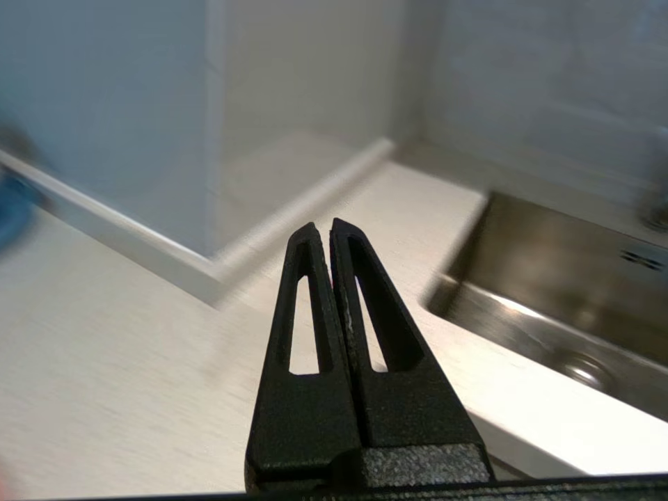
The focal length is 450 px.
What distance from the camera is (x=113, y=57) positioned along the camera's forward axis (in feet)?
1.305

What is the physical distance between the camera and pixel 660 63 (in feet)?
2.338

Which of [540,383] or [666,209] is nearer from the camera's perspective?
[540,383]

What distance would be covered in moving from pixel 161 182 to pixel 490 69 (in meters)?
0.642

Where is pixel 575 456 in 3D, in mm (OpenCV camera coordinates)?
(204, 176, 401)

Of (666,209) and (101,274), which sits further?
(666,209)

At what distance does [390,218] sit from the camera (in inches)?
27.35

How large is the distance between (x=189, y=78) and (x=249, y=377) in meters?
0.264

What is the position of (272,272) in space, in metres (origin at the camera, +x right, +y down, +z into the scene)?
(-0.076, 0.026, 0.534)

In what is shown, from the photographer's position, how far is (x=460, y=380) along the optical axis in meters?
0.446

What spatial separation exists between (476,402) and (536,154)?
586mm

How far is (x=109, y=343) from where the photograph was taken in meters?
0.403

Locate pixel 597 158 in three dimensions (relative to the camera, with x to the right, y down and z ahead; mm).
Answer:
(446, -156, 814)

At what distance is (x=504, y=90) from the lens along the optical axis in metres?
0.833

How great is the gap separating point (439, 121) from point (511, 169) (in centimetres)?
16.6

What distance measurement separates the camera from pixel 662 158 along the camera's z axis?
30.21 inches

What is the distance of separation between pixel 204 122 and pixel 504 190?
61.3cm

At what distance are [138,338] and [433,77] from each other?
2.355 ft

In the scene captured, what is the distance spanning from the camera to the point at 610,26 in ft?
2.362

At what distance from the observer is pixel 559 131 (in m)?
0.821

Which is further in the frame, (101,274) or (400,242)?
(400,242)
